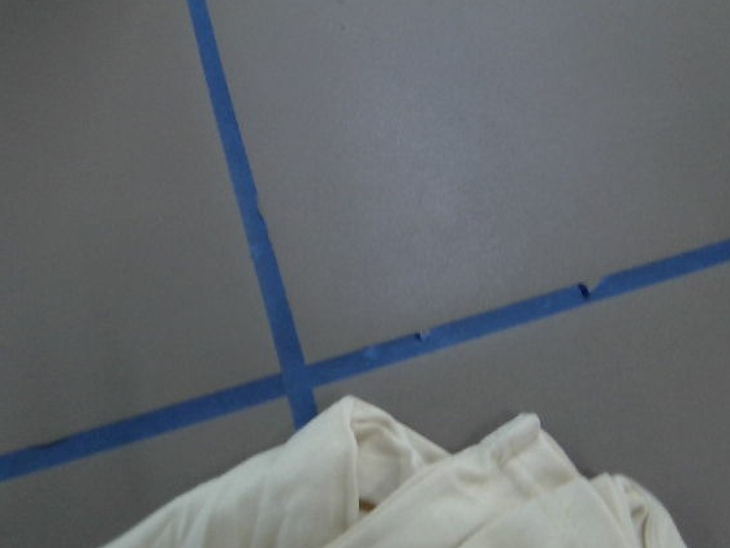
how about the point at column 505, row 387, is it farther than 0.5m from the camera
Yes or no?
no
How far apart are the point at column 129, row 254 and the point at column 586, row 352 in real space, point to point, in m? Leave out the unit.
0.202
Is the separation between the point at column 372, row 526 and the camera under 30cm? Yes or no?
yes
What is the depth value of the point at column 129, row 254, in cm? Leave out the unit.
27.1
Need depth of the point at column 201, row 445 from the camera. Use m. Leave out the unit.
0.232
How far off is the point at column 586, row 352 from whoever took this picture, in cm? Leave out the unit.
24.5
